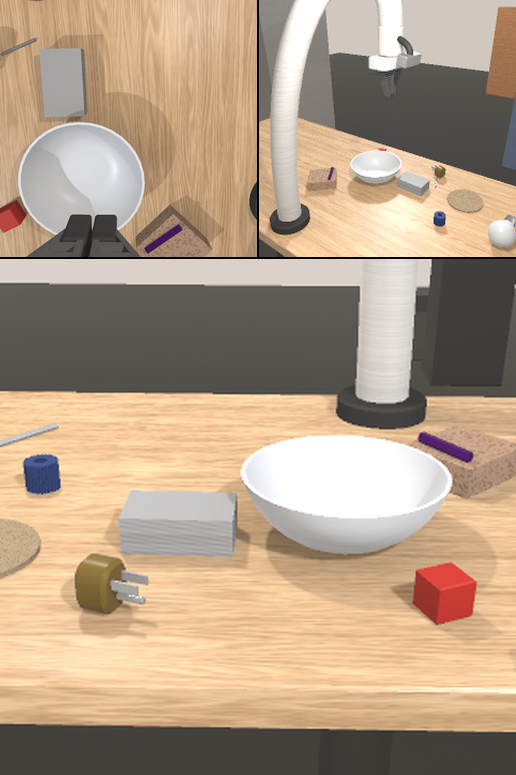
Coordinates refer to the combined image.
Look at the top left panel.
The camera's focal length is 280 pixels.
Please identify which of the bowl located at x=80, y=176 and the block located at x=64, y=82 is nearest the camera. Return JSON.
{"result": "block"}

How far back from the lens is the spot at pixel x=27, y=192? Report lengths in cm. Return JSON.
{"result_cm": 33.5}

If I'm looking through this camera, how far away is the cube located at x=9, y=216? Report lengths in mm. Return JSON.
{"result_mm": 356}

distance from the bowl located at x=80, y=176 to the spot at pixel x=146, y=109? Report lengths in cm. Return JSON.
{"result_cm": 12.5}

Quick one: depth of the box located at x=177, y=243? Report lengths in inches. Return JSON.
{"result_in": 14.5}

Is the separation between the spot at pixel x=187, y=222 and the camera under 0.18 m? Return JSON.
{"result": false}

